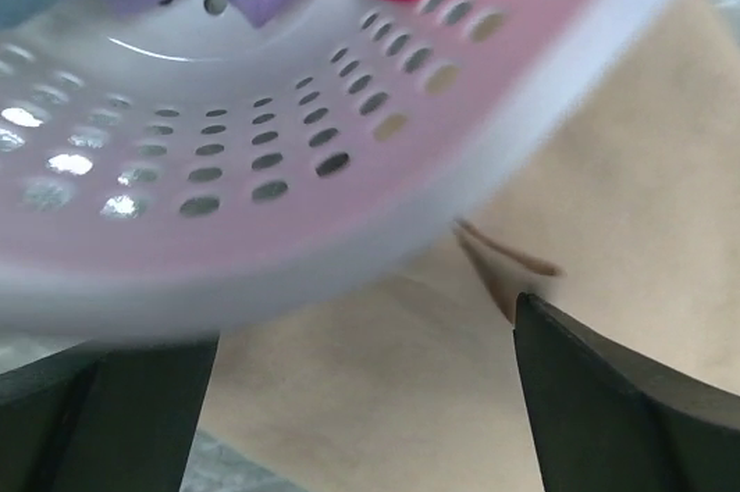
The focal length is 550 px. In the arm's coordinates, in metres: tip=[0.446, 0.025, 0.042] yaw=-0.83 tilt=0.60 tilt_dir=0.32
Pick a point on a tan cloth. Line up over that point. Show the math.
Tan cloth: at (672, 203)
Where the gripper would land: (345, 264)
Gap right in the picture ~ 0.120 m
Gap up in the picture ~ 0.013 m
Picture right, in the arm's axes = (cos(yaw), sin(yaw)) = (cos(-0.83), sin(-0.83)) = (0.675, -0.738)
Picture up, in the arm's axes = (-sin(yaw), cos(yaw)) = (0.738, 0.675)
Move = gap right * picture right + gap up * picture up = 0.120 * (0.675, -0.738) + 0.013 * (0.738, 0.675) = (0.091, -0.080) m
New position = tip + move = (0.446, 0.025) + (0.091, -0.080) = (0.537, -0.055) m
Distance to move = sqrt(0.091**2 + (-0.080)**2) = 0.121 m
Already lined up (within 0.02 m)? 0.121 >= 0.02, so no
